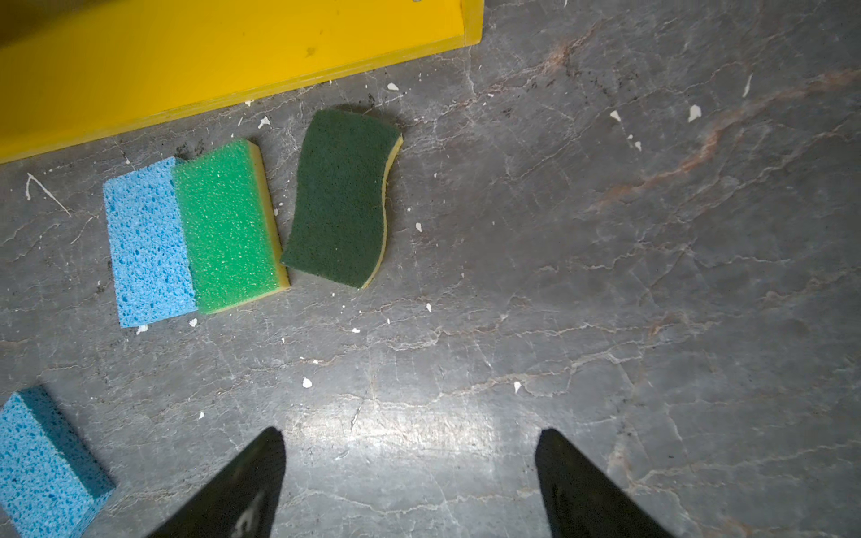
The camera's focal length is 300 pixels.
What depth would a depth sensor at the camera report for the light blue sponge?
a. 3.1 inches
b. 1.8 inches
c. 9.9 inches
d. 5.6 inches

c

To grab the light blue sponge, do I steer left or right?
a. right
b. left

b

